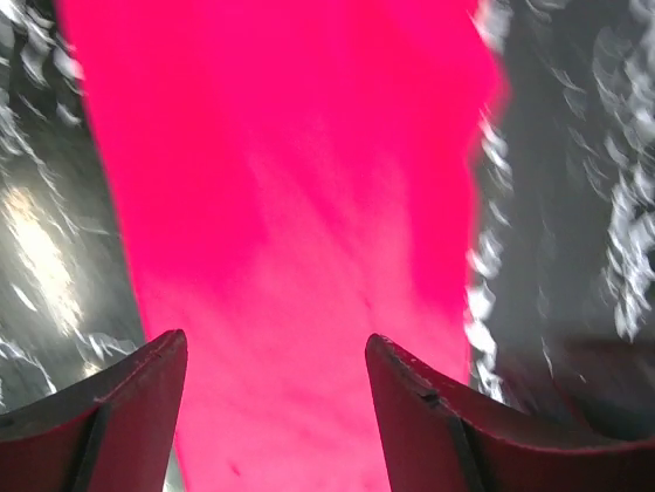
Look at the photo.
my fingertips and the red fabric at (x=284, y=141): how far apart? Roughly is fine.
approximately 4 in

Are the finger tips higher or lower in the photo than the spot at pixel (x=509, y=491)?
higher

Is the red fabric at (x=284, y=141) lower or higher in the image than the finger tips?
higher

